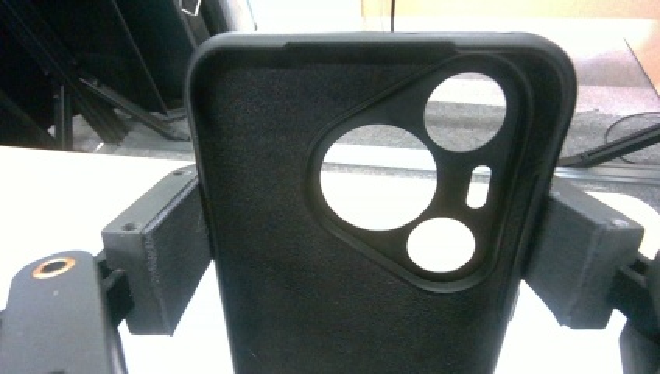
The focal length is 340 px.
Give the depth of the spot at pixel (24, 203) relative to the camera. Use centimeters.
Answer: 35.1 cm
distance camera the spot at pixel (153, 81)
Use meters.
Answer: 1.239 m
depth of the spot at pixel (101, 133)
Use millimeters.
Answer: 1376 mm
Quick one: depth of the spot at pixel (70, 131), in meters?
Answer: 1.253 m
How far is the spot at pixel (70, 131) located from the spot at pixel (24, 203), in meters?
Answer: 1.132 m
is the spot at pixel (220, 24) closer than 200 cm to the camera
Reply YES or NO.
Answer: YES
